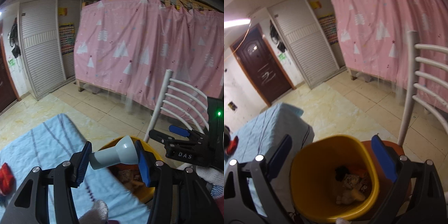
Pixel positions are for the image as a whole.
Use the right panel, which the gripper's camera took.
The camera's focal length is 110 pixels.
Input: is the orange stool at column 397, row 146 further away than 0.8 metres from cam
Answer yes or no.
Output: no
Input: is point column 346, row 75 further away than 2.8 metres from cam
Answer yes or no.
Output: no
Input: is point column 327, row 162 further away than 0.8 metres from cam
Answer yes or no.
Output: no
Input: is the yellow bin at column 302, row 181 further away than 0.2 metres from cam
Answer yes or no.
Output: yes
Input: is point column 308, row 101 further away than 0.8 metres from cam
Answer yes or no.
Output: yes
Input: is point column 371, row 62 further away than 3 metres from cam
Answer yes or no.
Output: no
